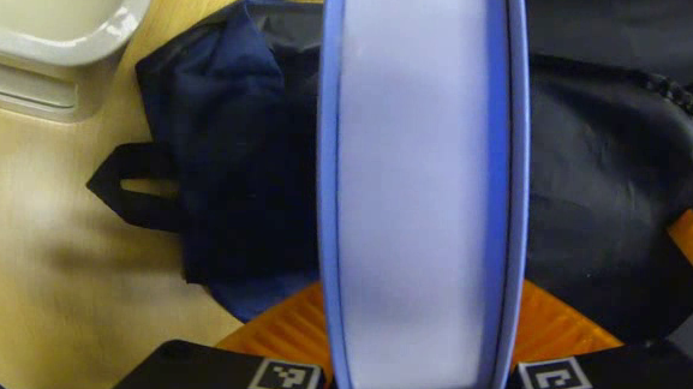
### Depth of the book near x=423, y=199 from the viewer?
8.5 centimeters

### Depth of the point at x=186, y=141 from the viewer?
21.2 centimeters

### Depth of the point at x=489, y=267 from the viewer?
8.4 centimeters

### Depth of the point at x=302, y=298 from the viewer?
12.8 centimeters

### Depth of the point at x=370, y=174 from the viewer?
8.6 centimeters

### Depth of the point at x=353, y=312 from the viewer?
9.2 centimeters

